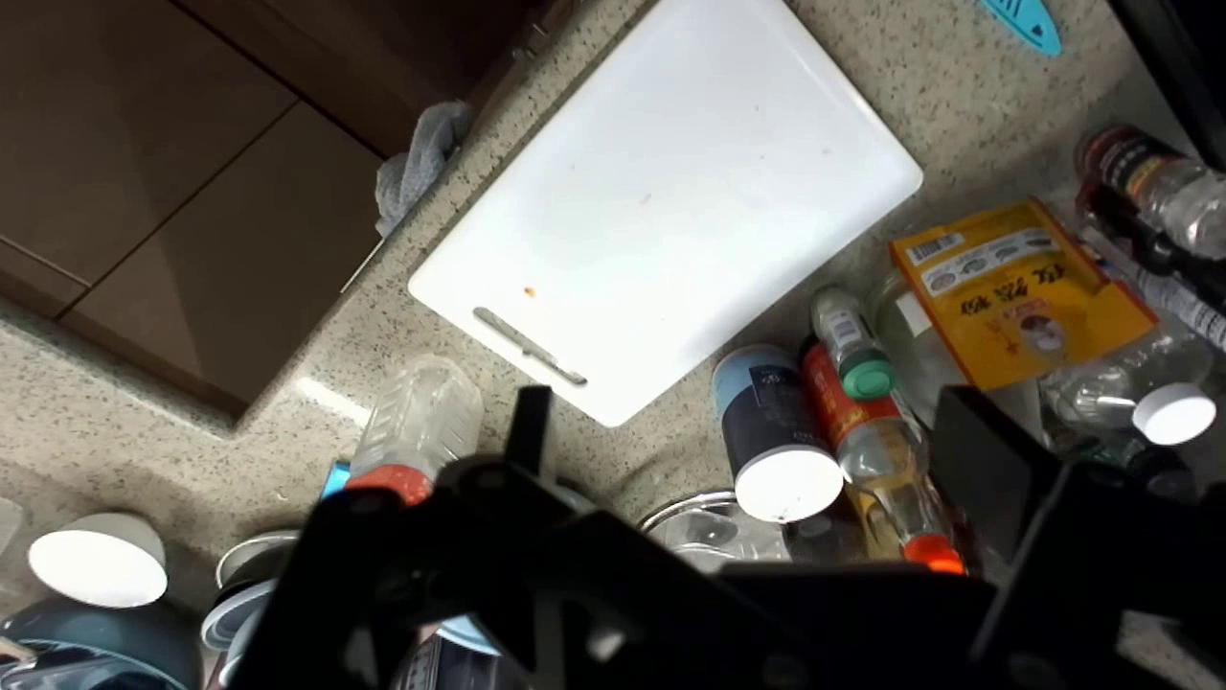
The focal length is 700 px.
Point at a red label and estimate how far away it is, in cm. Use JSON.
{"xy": [840, 413], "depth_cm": 57.3}
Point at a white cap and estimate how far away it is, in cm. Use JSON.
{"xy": [1176, 410], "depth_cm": 44.5}
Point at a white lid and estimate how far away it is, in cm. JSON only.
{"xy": [789, 482], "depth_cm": 57.3}
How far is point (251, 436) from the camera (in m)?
0.71
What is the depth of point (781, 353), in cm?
66.2
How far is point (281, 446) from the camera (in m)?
0.72
